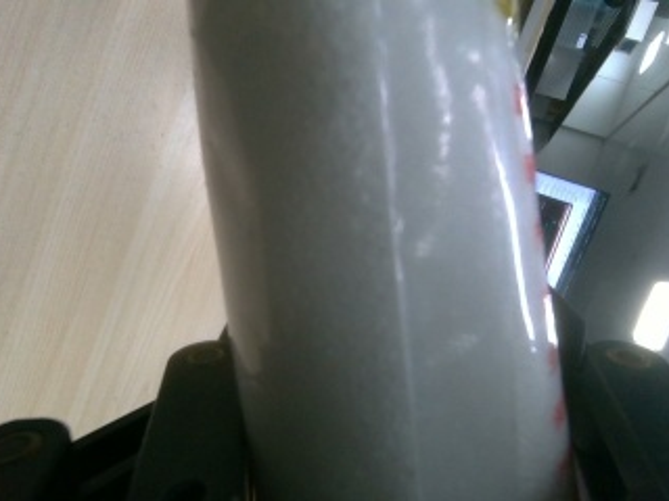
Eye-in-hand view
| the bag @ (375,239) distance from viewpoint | 56mm |
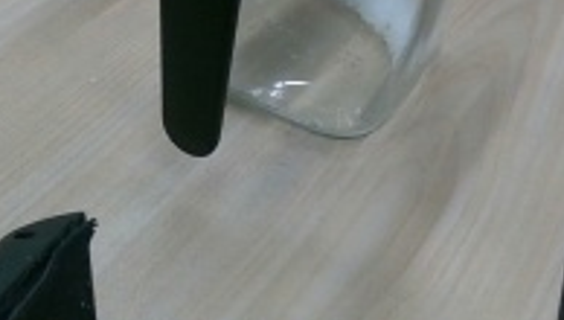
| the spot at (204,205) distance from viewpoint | 171mm |
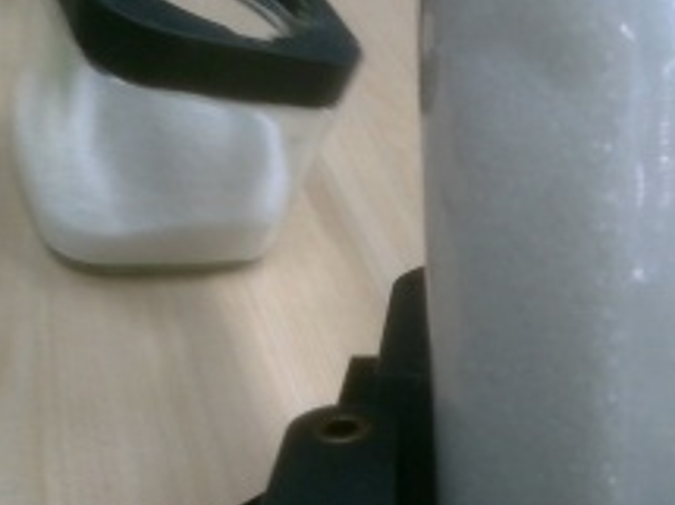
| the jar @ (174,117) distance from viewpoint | 196mm |
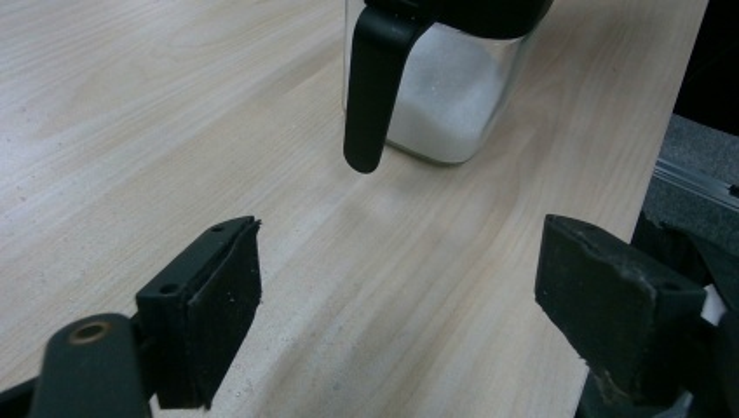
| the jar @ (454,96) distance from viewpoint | 149mm |
